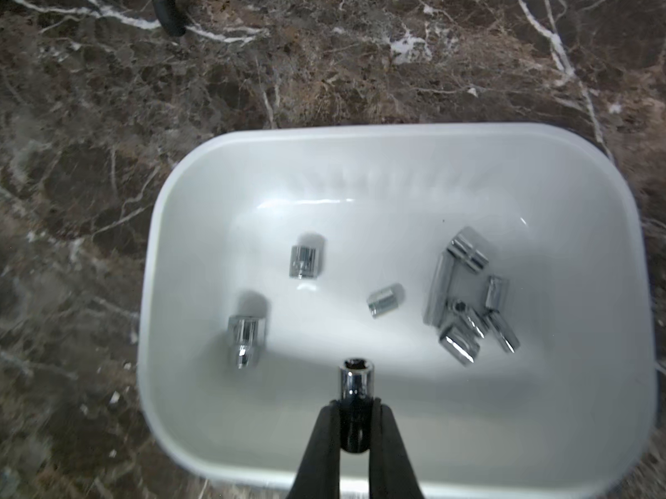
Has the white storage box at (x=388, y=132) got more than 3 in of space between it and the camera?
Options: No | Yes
Yes
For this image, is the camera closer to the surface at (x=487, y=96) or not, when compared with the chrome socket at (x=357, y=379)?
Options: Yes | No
No
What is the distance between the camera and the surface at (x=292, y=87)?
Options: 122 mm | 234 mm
234 mm
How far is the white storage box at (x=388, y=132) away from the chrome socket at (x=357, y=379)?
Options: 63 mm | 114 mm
114 mm
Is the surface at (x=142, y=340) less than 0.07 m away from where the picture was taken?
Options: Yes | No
No
